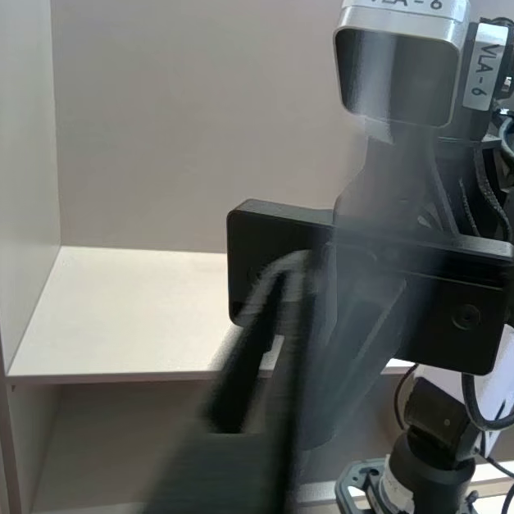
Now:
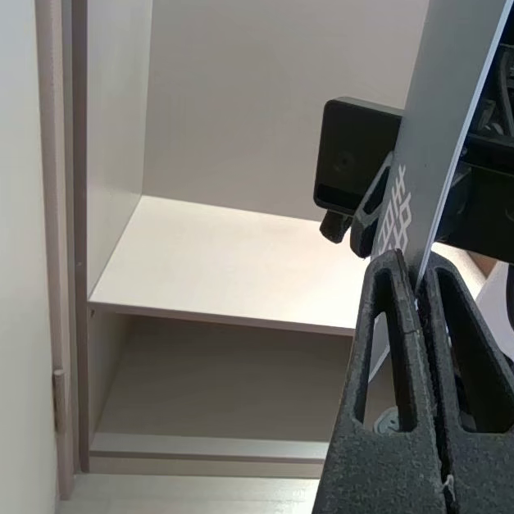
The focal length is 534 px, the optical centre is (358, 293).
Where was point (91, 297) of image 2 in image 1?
[10, 371]
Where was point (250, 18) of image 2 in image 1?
[161, 53]
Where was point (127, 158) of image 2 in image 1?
[38, 212]
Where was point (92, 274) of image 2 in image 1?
[8, 345]
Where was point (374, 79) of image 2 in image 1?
[298, 106]
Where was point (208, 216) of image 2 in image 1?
[136, 262]
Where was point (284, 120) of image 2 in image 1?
[208, 155]
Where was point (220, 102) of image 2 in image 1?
[137, 142]
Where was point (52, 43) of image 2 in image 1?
out of view
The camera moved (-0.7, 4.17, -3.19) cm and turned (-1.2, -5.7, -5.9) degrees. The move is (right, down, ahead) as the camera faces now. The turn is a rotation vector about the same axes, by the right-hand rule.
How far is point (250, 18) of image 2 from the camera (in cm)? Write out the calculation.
Match in image 1: (161, 53)
Lens distortion: small
Corrected for the turn = (161, 53) rotated by (1.2, 5.7, 5.9) degrees = (243, 31)
Disparity in y = 31 − 18 = 13 px
Pixels from centre = 31 − 293 = -262 px
Depth = (focal length × move down − pixels from centre × move ahead) / disparity = (534 × 4.17 − (-262) × (-3.19)) / 13 = (2226.78 − 835.78) / 13 = 1391 / 13 = 107.0 cm
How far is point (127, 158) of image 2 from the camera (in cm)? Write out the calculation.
Match in image 1: (38, 212)
Lens distortion: small
Corrected for the turn = (38, 212) rotated by (1.2, 5.7, 5.9) degrees = (115, 177)
Disparity in y = 177 − 158 = 19 px
Pixels from centre = 177 − 293 = -116 px
Depth = (focal length × move down − pixels from centre × move ahead) / disparity = (534 × 4.17 − (-116) × (-3.19)) / 19 = (2226.78 − 370.04) / 19 = 1856.74 / 19 = 97.7 cm
